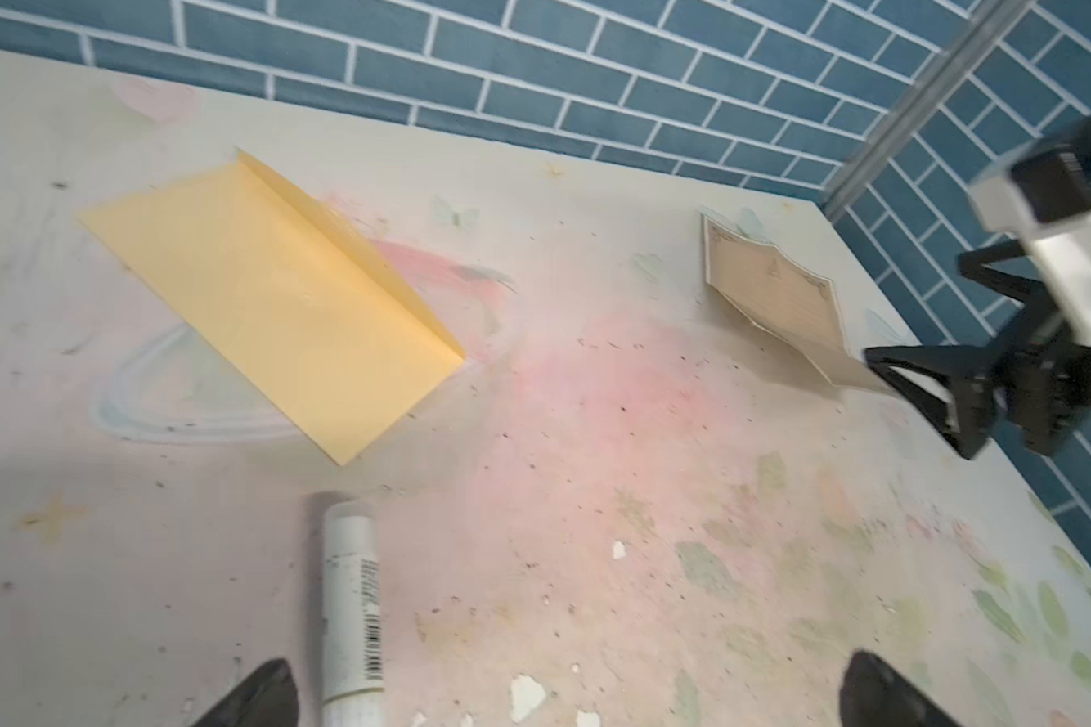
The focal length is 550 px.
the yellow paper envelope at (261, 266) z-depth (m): 0.37
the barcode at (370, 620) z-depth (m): 0.25
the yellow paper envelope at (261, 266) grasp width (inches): 4
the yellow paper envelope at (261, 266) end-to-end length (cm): 22
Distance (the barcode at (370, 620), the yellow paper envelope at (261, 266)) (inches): 9
